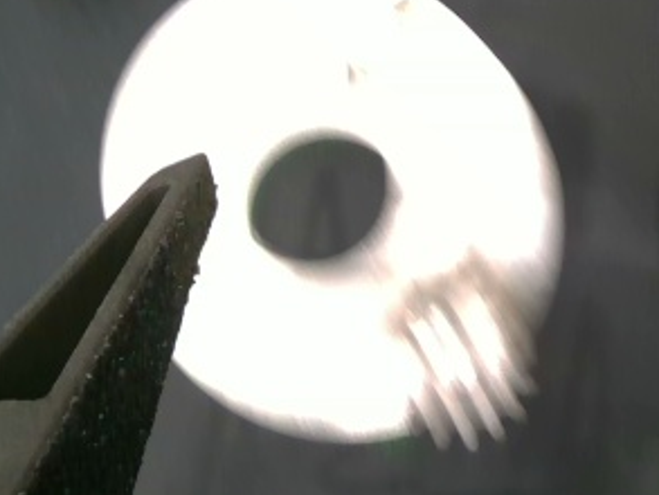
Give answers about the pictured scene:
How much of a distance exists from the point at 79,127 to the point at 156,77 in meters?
0.035

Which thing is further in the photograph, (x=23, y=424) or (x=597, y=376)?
(x=597, y=376)

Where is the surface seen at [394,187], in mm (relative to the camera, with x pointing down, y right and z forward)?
(-19, 21, 225)

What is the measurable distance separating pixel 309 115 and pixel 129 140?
0.189 feet

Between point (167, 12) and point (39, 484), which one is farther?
point (167, 12)

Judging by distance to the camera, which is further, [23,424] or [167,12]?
[167,12]

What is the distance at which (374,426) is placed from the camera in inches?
9.45

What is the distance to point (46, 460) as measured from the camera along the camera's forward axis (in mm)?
76

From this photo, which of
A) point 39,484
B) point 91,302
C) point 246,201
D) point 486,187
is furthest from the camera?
point 246,201

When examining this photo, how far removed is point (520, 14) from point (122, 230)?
0.492 feet

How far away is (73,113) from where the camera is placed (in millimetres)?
249

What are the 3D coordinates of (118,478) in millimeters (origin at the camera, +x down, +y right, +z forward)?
(28, -25, 94)

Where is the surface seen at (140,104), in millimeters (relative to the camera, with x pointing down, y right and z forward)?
(-44, -57, 234)

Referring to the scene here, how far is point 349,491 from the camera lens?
0.246 metres

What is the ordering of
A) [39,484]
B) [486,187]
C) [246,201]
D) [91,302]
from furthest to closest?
[246,201] > [486,187] > [91,302] > [39,484]

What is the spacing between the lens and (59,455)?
79mm

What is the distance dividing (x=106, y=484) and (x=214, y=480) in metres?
0.174

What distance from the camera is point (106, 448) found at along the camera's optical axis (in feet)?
0.298

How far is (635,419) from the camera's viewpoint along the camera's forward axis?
21.9 centimetres

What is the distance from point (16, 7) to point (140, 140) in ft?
0.206

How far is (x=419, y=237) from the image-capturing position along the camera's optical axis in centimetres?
21.8

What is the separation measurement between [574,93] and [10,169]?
18.5 cm

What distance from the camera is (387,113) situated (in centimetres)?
21.5
